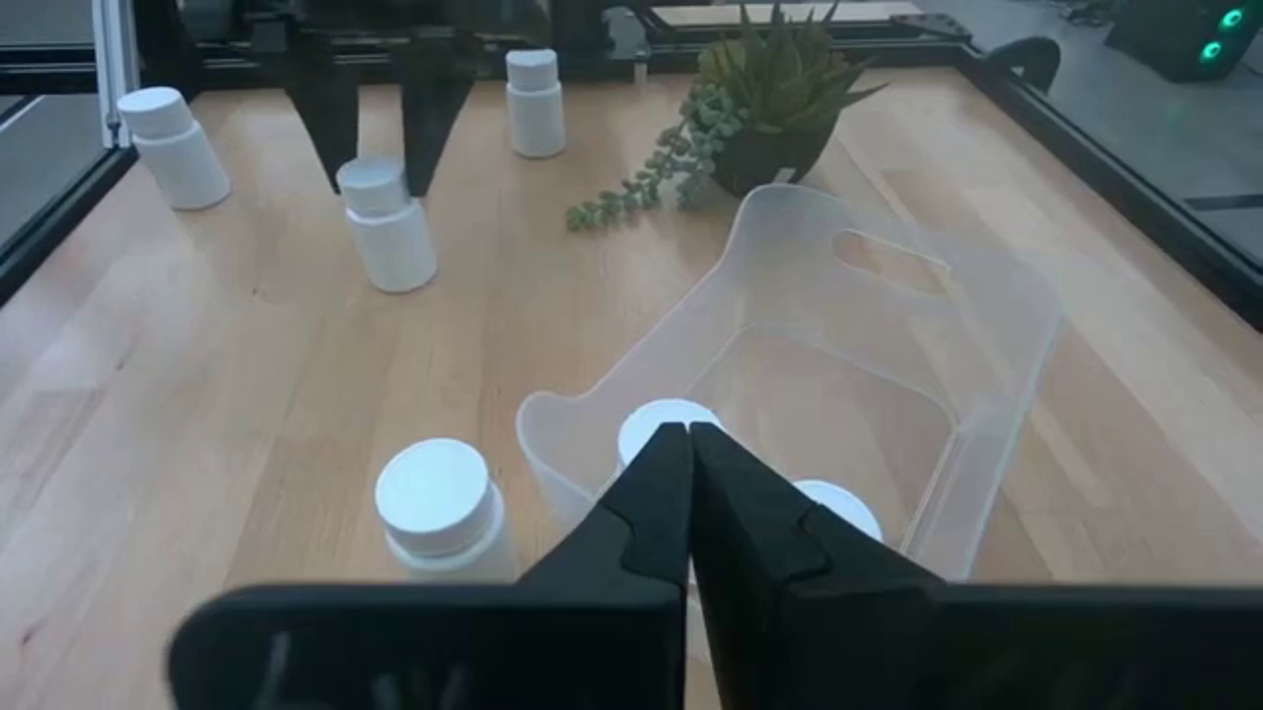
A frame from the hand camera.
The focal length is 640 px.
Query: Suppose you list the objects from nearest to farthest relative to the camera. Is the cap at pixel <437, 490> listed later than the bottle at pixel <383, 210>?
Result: no
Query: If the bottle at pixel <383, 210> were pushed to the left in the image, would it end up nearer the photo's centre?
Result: no
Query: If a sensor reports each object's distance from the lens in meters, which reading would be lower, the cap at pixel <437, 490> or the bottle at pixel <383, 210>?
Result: the cap
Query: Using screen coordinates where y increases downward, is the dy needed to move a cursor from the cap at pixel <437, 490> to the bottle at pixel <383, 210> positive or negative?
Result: negative
